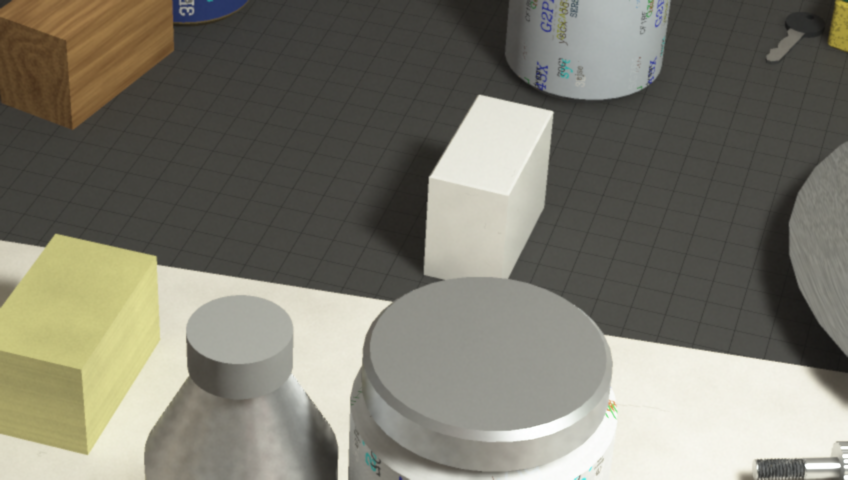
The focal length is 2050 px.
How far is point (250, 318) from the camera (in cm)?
57.8
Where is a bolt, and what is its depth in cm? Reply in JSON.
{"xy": [805, 466], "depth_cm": 74.5}
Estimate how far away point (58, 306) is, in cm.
75.4
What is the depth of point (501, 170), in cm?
81.9
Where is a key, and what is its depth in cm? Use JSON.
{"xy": [796, 33], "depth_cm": 100.5}
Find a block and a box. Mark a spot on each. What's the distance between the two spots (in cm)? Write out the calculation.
Block: pixel (75, 341), depth ≈ 73.9 cm
Box: pixel (487, 190), depth ≈ 80.9 cm
Gap across the image ≈ 16.0 cm
Depth gap = 80.9 − 73.9 = 7.0 cm
Straight-line distance = √(gap across the image² + depth gap²) = √(16.0² + 7.0²) = 17.5 cm
